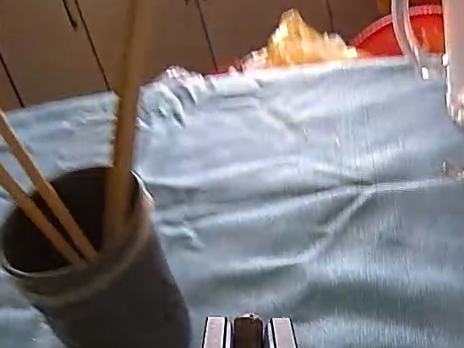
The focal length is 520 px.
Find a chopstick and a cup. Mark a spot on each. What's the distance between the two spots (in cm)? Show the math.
Chopstick: pixel (44, 187), depth ≈ 26.6 cm
Cup: pixel (114, 309), depth ≈ 24.2 cm
Difference across the image ≈ 7.4 cm
Depth difference = 26.6 − 24.2 = 2.4 cm
Straight-line distance = √(difference across the image² + depth difference²) = √(7.4² + 2.4²) = 7.8 cm
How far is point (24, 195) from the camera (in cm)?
26.1
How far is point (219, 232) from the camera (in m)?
0.371
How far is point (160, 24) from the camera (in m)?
1.500
